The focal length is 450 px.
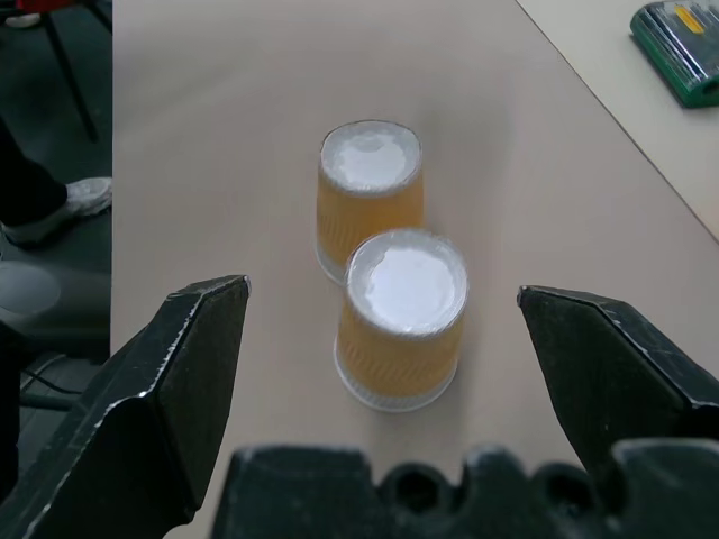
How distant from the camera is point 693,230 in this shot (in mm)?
297

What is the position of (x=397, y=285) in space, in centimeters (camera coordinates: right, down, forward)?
(1.7, 0.7, 17.8)

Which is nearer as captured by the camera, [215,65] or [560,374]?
[560,374]

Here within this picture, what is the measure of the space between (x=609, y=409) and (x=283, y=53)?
1.355 ft

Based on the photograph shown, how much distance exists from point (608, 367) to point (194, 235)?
0.896 feet

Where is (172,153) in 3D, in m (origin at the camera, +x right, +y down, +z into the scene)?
(-0.138, -0.087, 0.335)

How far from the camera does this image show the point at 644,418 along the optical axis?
0.209 feet

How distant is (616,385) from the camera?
0.227ft

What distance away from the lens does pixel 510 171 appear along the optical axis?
0.328 metres

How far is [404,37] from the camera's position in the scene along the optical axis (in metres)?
0.418

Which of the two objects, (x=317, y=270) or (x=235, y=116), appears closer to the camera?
(x=317, y=270)

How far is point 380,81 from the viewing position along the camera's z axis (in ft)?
1.261

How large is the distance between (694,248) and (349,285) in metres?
0.254

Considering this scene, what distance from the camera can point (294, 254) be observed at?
289 mm

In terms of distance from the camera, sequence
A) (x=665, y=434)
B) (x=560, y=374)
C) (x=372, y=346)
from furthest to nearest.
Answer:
1. (x=372, y=346)
2. (x=560, y=374)
3. (x=665, y=434)

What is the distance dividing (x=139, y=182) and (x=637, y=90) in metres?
0.412

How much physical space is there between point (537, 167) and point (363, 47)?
19.9 cm

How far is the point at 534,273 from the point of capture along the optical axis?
0.281 meters

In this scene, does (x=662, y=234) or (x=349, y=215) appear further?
(x=662, y=234)

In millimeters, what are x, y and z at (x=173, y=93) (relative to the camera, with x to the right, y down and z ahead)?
(-152, -148, 373)

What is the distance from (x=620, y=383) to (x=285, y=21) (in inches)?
18.09

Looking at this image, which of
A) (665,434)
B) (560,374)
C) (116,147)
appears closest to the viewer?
(665,434)

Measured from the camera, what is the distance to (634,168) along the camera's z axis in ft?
1.077
